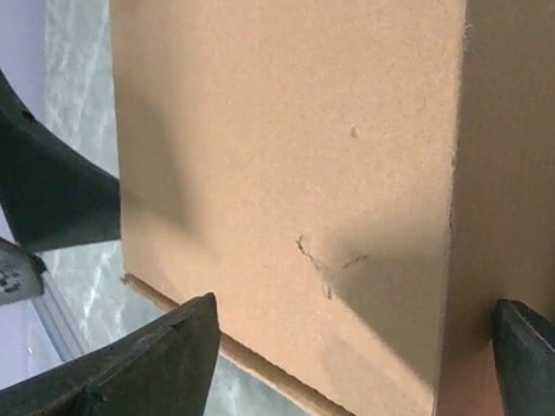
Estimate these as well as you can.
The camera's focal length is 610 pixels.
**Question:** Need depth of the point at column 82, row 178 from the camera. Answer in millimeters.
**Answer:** That's 293mm.

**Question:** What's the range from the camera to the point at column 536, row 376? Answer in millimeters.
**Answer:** The depth is 100mm.

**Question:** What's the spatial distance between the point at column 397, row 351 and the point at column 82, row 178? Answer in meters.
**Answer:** About 0.197m, straight-line.

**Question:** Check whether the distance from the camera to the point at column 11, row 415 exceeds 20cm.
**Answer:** No.

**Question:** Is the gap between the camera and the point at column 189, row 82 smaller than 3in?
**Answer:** No.

